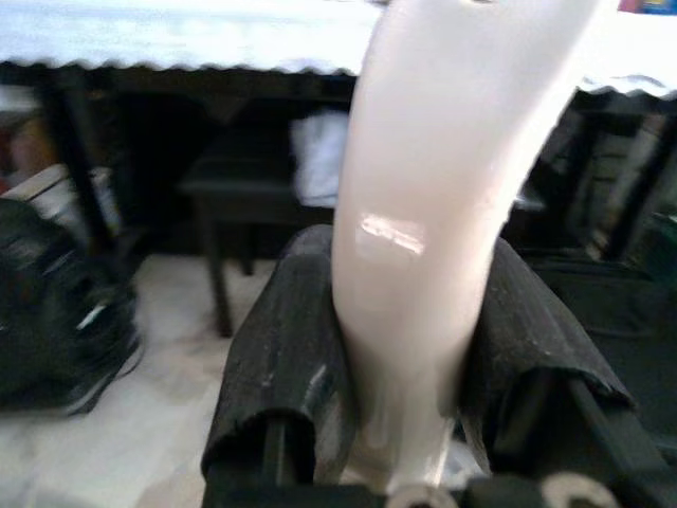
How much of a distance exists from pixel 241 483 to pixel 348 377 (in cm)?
2.1

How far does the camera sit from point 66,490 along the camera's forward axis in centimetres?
78.7

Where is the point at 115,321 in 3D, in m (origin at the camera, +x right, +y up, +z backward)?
(-0.470, -0.147, -0.890)

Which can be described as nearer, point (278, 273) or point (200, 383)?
point (278, 273)

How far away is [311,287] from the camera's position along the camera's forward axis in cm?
6.4

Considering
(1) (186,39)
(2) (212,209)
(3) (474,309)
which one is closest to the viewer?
(3) (474,309)

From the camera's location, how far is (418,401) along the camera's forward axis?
65 mm

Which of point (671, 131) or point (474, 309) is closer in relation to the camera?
point (474, 309)

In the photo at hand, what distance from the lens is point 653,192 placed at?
987 mm

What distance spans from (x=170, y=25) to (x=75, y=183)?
484 mm

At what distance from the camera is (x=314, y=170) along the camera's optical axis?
2.503 feet

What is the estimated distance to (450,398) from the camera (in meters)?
0.07

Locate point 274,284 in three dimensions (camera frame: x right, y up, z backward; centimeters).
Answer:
(-1.0, -0.5, -6.8)

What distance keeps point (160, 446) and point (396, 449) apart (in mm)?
928

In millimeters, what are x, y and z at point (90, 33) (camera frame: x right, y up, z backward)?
(-419, 366, -710)

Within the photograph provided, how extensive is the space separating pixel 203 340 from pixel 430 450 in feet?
3.50

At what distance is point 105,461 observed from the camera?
82.3cm

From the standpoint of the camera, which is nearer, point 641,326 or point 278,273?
point 278,273

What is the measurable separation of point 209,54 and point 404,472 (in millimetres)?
780

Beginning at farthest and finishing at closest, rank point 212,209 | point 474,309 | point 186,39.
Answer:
point 212,209 → point 186,39 → point 474,309

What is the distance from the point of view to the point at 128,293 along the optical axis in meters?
0.91

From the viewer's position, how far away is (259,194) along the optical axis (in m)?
0.81
